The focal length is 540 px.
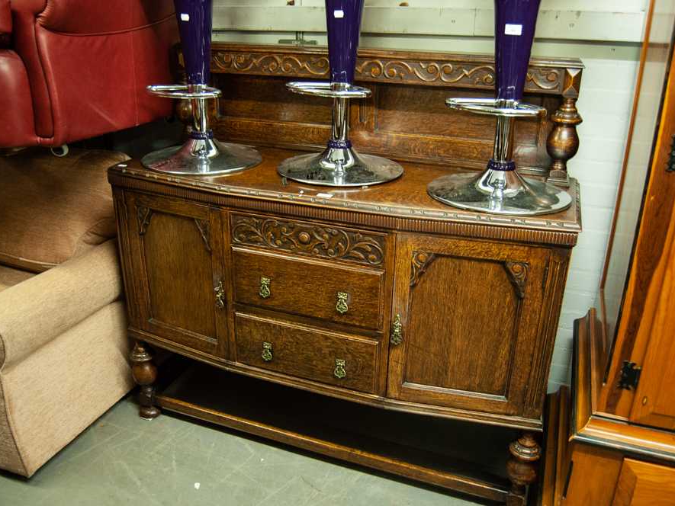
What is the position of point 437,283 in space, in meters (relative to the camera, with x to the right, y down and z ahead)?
(0.24, 0.07, 1.30)

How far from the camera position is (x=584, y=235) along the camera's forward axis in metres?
1.72

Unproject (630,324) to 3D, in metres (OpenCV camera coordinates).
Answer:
(0.61, 0.15, 1.14)

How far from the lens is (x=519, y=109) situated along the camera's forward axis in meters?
1.23

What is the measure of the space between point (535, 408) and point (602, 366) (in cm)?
19

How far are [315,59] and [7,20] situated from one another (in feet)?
2.58

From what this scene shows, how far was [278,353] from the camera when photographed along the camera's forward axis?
1.53m

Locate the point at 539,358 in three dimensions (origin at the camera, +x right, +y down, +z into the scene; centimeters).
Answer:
(48, 25, 129)

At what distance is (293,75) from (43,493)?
143 cm

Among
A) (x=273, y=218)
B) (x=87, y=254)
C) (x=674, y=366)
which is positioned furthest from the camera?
(x=87, y=254)

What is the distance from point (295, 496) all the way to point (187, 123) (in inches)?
47.8

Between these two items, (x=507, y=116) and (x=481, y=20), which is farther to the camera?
(x=481, y=20)

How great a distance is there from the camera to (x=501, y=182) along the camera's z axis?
4.28 feet

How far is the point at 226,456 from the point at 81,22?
4.35 feet

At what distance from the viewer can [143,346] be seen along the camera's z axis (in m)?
1.81

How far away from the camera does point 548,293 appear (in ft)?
4.03

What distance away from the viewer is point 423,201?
129 cm

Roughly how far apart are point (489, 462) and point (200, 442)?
0.93 meters

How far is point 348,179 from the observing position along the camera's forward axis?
1.40m

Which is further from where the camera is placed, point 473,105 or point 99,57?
point 99,57

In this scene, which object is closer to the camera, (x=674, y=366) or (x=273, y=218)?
(x=674, y=366)

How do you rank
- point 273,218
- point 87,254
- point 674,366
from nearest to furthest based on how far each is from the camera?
point 674,366, point 273,218, point 87,254

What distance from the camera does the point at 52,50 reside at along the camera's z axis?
1.37 m
